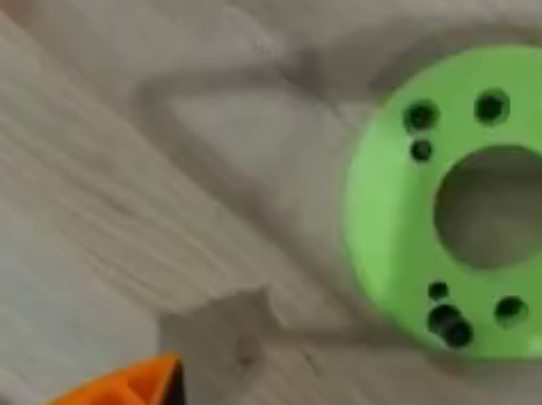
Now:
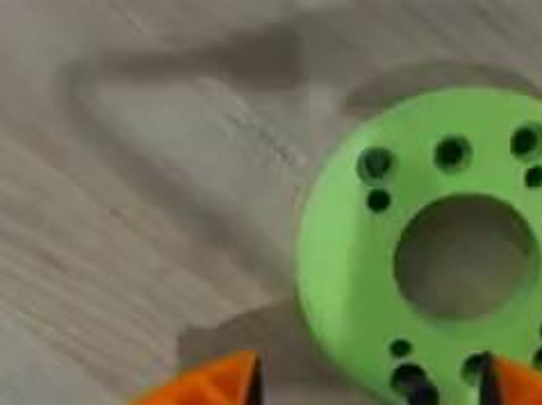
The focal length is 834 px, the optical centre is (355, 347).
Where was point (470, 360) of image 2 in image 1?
[503, 303]
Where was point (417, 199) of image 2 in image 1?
[458, 149]
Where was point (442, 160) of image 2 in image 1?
[482, 113]
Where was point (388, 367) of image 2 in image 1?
[426, 308]
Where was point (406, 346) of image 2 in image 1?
[443, 289]
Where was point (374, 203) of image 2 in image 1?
[417, 153]
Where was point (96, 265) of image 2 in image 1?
[158, 210]
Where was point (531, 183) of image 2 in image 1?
out of view
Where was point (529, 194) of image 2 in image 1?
out of view
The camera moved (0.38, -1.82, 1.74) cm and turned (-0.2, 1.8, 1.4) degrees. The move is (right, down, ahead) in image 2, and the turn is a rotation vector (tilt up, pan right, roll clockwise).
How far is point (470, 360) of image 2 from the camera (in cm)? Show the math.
Same point in image 1: (503, 303)
Lens distortion: small
Corrected for the turn = (503, 303) rotated by (0.2, -1.8, -1.4) degrees = (475, 297)
Parallax in y = 297 - 360 = -63 px
Pixels from centre = 297 - 347 = -50 px
Depth = (focal length * move down - pixels from centre * move ahead) / parallax = (834 * (-1.82) - (-50) * 1.74) / (-63) = (-1517.88 - (-87)) / (-63) = -1430.88 / (-63) = 22.7 cm
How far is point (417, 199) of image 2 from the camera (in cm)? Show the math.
Same point in image 1: (458, 149)
Lens distortion: small
Corrected for the turn = (458, 149) rotated by (0.2, -1.8, -1.4) degrees = (427, 144)
Parallax in y = 144 - 199 = -55 px
Pixels from centre = 144 - 347 = -203 px
Depth = (focal length * move down - pixels from centre * move ahead) / parallax = (834 * (-1.82) - (-203) * 1.74) / (-55) = (-1517.88 - (-353.22)) / (-55) = -1164.66 / (-55) = 21.2 cm
